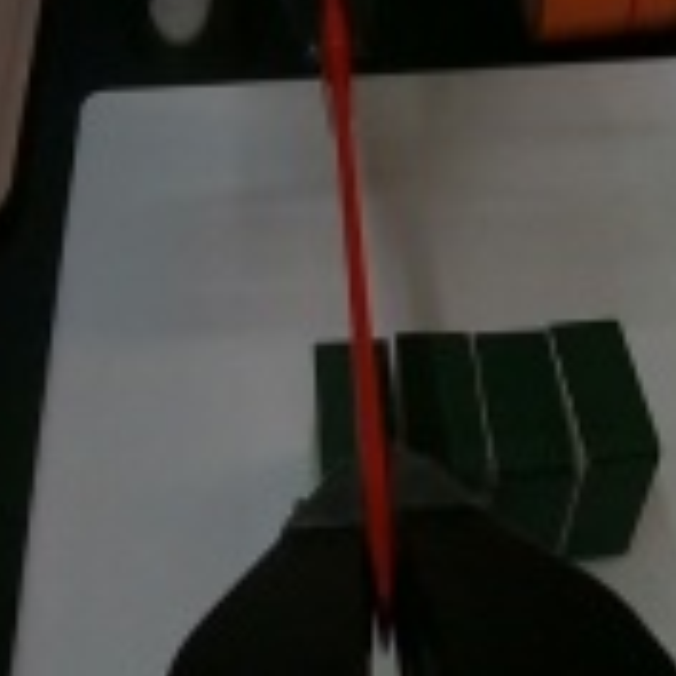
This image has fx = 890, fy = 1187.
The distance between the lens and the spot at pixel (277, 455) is 256 millimeters.
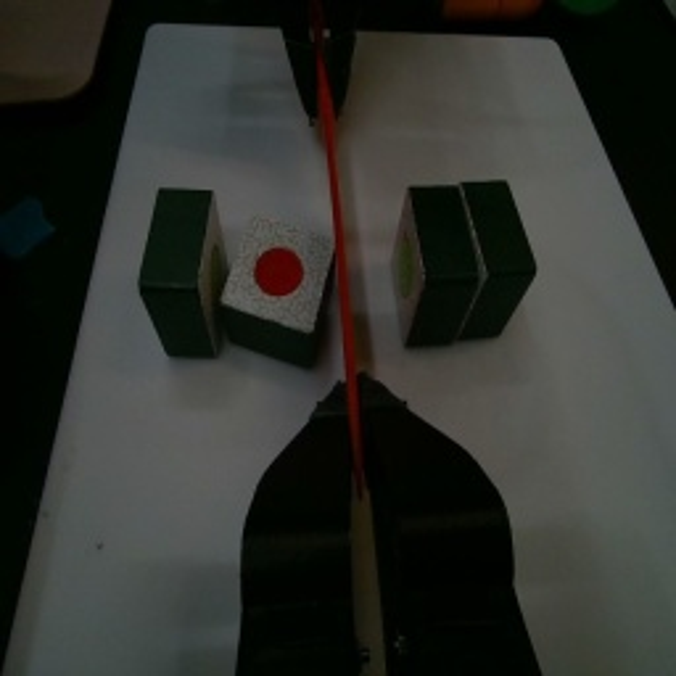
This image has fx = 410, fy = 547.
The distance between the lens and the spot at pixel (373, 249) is 178 millimeters.
